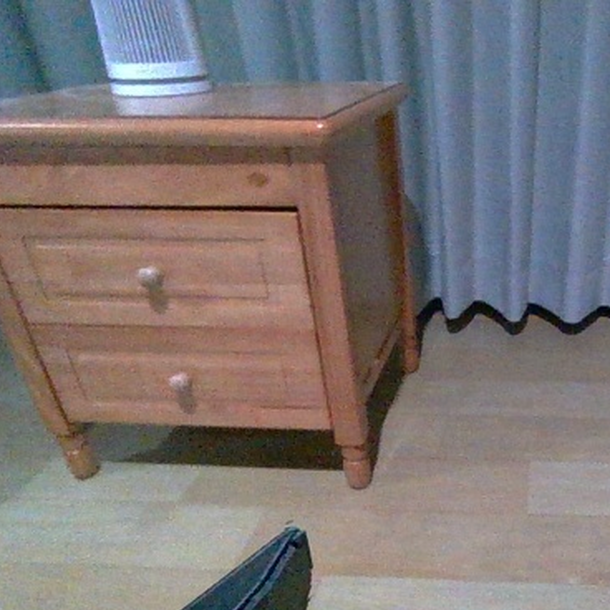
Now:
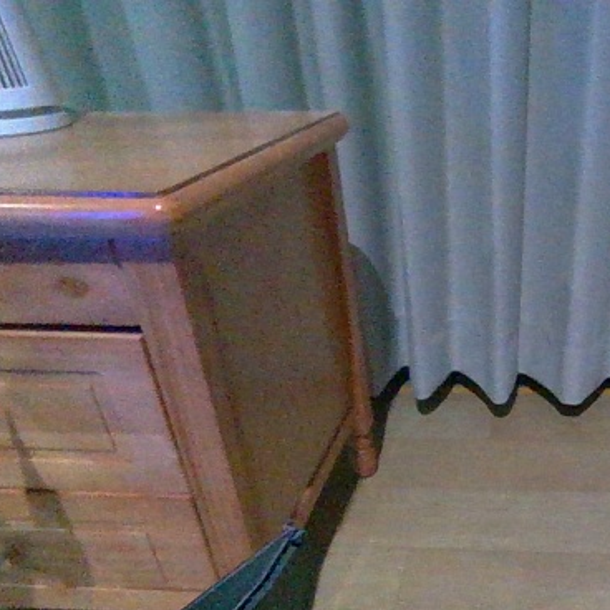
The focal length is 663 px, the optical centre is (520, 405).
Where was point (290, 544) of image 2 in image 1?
on the gripper
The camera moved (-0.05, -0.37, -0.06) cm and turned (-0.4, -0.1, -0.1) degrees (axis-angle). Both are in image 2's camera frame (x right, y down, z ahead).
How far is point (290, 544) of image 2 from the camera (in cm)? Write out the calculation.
Same point in image 1: it moves with the camera, so can't triangulate
Depth by eye ≈ 9.4 cm
